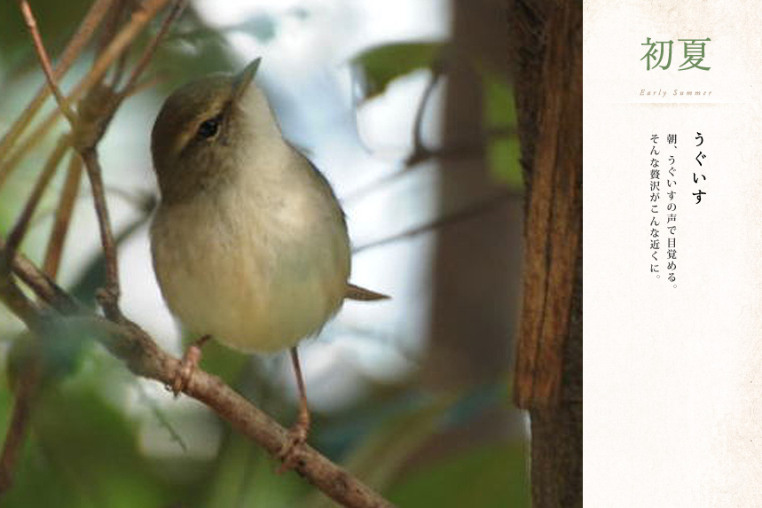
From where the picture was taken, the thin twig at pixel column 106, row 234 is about 603 mm away.
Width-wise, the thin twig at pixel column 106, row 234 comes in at 3 mm.
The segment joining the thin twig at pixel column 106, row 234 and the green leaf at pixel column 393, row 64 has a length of 179 mm.
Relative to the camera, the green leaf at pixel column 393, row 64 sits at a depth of 748 mm.
